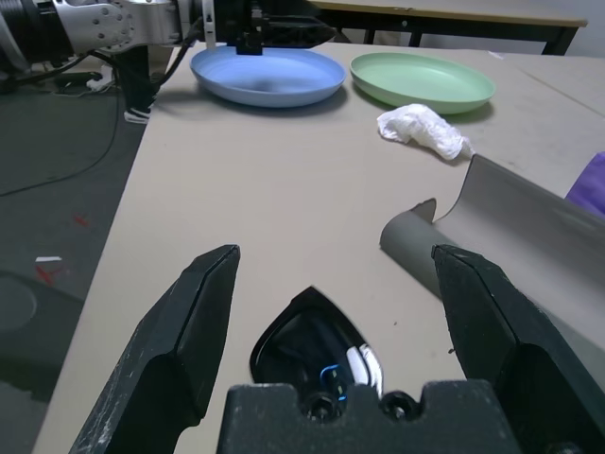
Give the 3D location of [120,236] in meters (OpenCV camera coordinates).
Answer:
(-0.113, 0.006, 0.234)

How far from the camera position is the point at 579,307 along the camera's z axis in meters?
0.23

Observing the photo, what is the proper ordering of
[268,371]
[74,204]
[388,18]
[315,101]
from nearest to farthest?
[268,371] < [315,101] < [388,18] < [74,204]

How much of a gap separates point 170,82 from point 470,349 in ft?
1.47

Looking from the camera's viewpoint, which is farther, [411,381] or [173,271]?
[173,271]

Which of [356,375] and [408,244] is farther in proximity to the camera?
[408,244]

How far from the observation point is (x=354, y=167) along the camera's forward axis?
1.099ft

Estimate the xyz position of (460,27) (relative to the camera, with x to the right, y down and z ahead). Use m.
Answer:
(0.496, -0.612, 1.132)

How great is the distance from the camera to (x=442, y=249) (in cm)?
11.7

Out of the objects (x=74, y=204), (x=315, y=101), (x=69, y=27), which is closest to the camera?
(x=69, y=27)

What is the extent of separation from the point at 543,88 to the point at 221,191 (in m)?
0.58

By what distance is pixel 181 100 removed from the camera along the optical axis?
0.41 meters

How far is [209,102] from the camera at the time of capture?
40.9cm

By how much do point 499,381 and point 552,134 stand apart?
470 millimetres

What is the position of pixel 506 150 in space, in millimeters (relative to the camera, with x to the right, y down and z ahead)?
(222, -82, 397)

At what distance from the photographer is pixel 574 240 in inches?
8.91

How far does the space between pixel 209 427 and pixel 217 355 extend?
0.07 metres

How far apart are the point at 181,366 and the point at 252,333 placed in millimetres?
117

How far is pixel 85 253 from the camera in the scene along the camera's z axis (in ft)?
3.90

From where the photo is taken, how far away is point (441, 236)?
0.23 meters

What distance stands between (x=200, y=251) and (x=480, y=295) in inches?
6.93

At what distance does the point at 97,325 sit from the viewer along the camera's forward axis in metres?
0.18

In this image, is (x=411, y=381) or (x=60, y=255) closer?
(x=411, y=381)
